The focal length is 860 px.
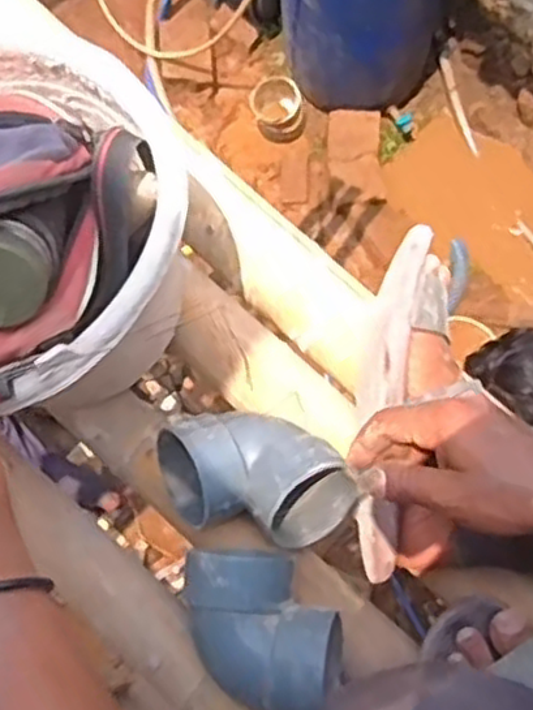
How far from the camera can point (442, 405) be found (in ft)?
1.540

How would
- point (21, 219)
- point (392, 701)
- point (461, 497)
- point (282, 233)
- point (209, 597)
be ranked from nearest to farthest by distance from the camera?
point (392, 701), point (461, 497), point (21, 219), point (209, 597), point (282, 233)

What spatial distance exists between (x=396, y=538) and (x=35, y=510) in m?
0.282

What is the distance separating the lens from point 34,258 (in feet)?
1.610

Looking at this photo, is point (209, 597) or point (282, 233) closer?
point (209, 597)

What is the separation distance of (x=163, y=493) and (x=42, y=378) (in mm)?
196

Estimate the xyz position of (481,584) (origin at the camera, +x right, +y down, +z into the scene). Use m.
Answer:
(0.162, 0.173, 0.638)

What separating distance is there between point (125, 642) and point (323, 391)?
0.250 metres

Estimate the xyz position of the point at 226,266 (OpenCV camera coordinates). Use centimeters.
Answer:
(-3.5, -7.6, 74.4)

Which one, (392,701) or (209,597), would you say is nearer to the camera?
(392,701)

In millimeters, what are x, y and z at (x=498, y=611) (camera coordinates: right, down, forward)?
(170, 188, 620)

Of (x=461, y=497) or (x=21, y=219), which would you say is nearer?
(x=461, y=497)

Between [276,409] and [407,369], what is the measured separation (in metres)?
0.141

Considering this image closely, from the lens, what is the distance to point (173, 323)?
0.738m

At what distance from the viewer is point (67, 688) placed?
1.240 ft

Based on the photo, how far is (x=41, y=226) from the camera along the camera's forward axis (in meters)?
0.512

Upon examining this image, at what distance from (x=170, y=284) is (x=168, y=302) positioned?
16 mm

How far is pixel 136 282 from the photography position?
1.765 feet

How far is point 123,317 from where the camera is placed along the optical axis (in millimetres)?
537

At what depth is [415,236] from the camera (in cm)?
61.0

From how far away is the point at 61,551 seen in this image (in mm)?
665

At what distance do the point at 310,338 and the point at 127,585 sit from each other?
0.809 ft

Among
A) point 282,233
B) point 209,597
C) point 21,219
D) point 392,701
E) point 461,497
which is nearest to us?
point 392,701
